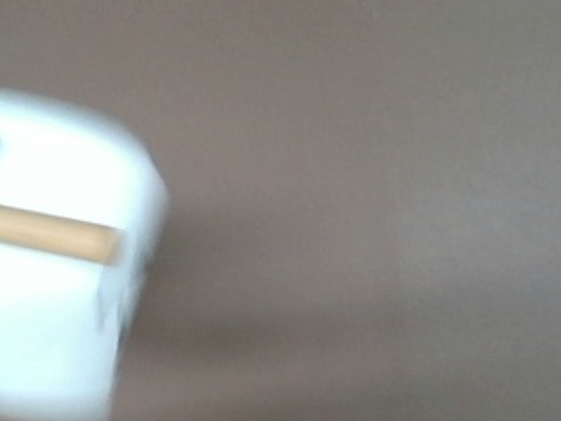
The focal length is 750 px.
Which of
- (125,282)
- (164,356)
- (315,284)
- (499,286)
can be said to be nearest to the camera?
(125,282)

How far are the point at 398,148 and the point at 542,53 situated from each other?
0.460 feet

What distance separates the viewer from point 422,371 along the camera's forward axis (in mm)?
552

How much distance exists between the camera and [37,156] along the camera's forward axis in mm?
211

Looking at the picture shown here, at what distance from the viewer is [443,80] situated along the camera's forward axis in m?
0.589

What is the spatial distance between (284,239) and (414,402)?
0.151 meters

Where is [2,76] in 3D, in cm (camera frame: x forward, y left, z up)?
(50.1, 18.8, 9.1)

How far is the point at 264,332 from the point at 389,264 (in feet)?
0.343

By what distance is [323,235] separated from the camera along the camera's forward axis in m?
0.547

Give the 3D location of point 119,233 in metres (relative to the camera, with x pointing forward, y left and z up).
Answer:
(0.181, 0.039, -0.006)

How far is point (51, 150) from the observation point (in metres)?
0.215

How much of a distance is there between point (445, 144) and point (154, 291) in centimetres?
24.2

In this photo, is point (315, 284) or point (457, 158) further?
point (457, 158)

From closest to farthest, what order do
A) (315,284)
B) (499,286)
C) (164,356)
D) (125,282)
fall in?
(125,282) → (164,356) → (315,284) → (499,286)

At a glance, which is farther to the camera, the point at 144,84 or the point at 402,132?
the point at 402,132

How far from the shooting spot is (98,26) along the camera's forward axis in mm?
524

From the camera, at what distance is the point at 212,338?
514mm

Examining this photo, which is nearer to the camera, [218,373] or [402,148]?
[218,373]

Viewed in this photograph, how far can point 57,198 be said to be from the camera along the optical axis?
210 millimetres

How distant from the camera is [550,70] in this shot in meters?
0.614

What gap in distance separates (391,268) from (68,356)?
1.213 ft

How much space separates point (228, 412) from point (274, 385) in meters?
0.038

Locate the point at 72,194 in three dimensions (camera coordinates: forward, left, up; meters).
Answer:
(0.214, 0.060, 0.004)
